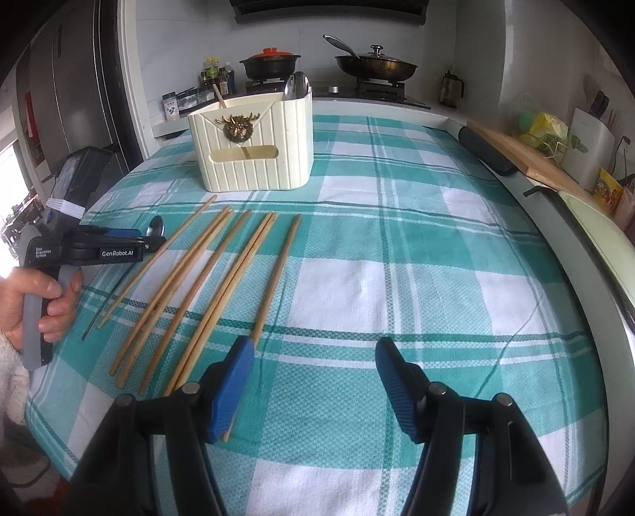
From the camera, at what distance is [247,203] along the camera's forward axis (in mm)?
300

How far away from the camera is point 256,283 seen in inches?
8.41

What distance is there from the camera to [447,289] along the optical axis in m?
0.201

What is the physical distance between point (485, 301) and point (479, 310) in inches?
0.60

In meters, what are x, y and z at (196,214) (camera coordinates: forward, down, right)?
(0.290, -0.079, -0.154)

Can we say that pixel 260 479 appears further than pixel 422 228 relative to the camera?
No

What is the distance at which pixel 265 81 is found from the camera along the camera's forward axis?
2.490ft

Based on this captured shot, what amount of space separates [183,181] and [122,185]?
0.727ft

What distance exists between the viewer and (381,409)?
138mm

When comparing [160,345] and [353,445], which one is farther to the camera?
[160,345]

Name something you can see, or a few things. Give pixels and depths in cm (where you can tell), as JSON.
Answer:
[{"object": "black pot", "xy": [270, 64]}, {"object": "frying pan", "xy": [377, 66]}, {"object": "cream utensil holder", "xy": [254, 146], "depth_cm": 27.5}, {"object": "cutting board", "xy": [528, 155]}]

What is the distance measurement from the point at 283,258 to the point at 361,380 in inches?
5.09

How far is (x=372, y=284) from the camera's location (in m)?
0.209

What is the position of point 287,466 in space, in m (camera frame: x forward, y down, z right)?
(0.114, 0.116, -0.015)

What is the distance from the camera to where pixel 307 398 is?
14.6 centimetres

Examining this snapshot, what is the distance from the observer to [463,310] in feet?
0.602

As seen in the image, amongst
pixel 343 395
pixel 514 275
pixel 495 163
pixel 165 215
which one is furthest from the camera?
pixel 495 163

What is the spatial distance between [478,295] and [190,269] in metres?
0.283
